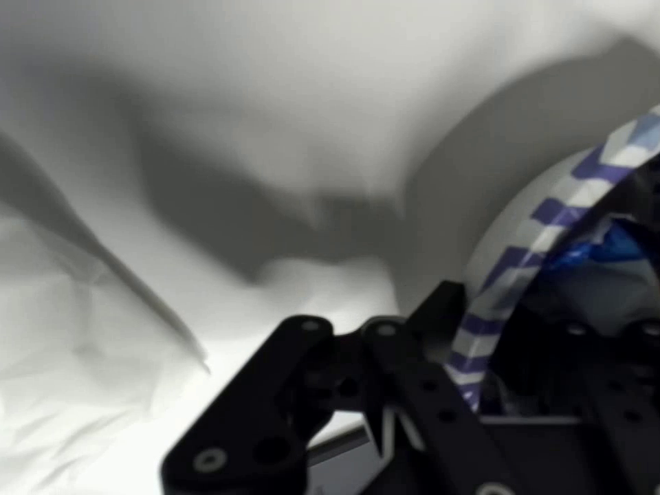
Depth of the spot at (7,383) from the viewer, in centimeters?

12.6 cm.

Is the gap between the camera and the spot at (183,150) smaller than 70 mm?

no

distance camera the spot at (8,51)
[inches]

That's 4.0 in.

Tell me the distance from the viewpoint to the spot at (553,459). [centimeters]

8.4 cm from the camera.

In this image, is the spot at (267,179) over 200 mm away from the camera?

no

